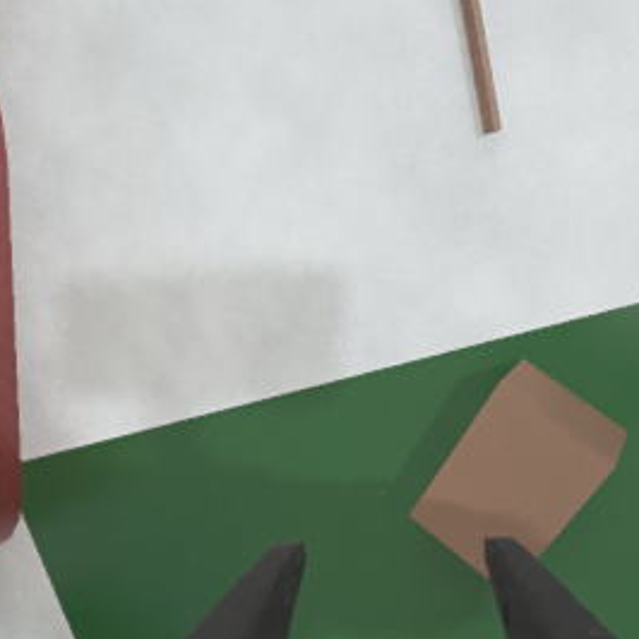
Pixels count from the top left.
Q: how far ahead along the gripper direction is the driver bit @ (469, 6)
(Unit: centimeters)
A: about 3.1 centimeters
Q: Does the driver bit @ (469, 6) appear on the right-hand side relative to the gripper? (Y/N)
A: Y
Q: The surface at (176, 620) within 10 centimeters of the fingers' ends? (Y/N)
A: N
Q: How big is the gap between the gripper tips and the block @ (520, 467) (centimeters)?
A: about 3.6 centimeters
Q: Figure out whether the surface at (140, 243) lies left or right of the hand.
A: left
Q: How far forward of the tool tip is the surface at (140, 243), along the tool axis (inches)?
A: about 3.7 inches
